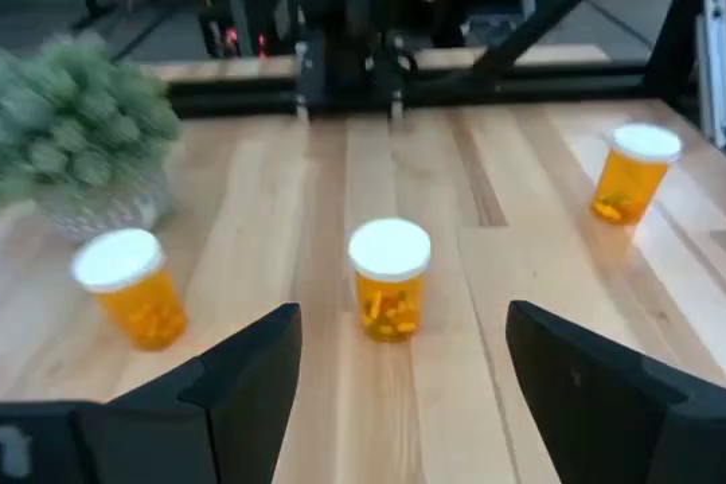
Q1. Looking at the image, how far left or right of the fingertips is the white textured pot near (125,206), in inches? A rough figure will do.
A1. Should be 8 inches left.

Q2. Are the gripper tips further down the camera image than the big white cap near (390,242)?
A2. Yes.

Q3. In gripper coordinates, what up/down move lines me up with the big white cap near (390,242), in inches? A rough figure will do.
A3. It's 1 inch down.

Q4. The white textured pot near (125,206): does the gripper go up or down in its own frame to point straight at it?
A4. It's down in the gripper's frame.

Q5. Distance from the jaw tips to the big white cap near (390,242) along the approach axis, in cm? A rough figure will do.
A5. Approximately 13 centimeters.

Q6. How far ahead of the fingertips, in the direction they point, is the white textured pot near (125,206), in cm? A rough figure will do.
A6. Roughly 22 centimeters.

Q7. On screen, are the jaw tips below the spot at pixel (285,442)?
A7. No.

